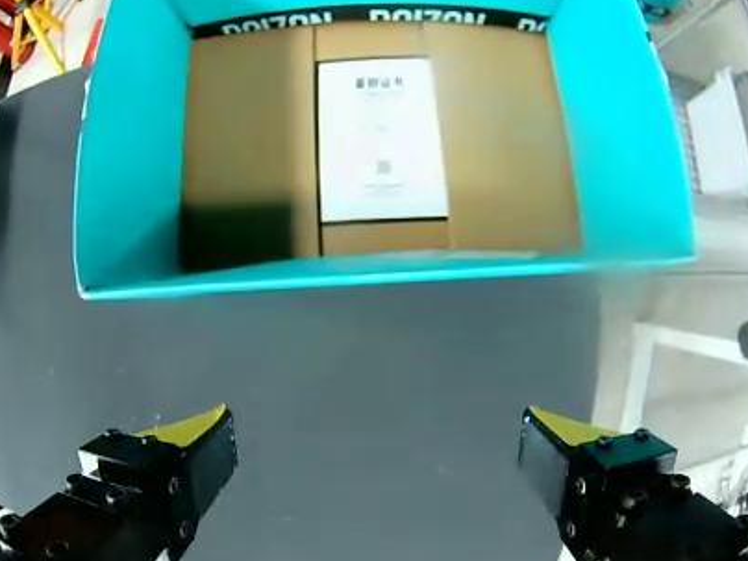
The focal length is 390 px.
Can you tell whether the white paper sheet is broader than 15 centimeters? (Y/N) -> N
What's the camera's distance to the white paper sheet? Reply in plain English. -> The photo places the white paper sheet at a depth of 34.5 centimeters.
